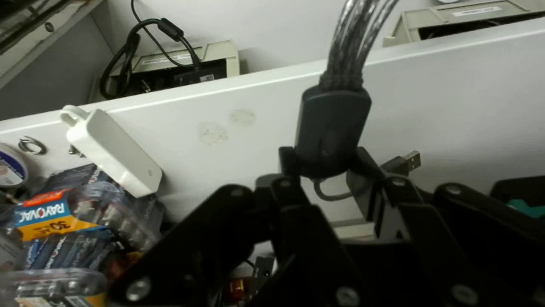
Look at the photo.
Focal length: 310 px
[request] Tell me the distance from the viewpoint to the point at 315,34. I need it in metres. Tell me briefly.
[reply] The point at 315,34 is at a depth of 0.499 m.
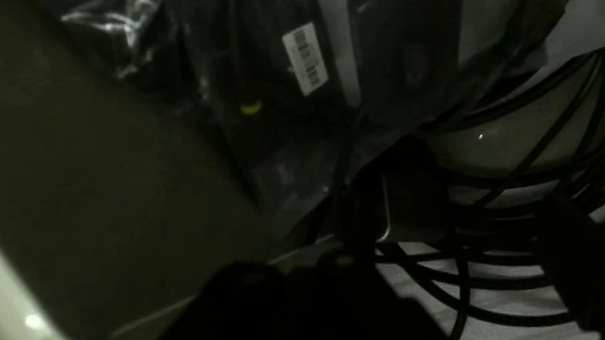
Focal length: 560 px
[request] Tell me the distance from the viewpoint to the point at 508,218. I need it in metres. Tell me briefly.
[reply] The point at 508,218 is at a depth of 0.249 m.
